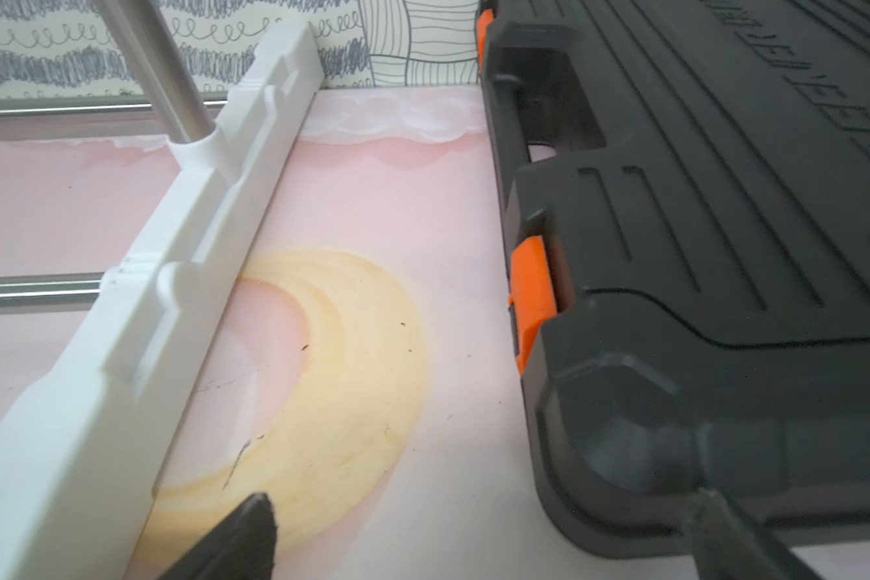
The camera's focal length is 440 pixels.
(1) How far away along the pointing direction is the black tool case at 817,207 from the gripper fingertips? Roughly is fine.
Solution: 4 inches more.
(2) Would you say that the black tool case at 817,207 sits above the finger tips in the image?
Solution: Yes.
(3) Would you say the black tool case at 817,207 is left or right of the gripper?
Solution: I'd say right.
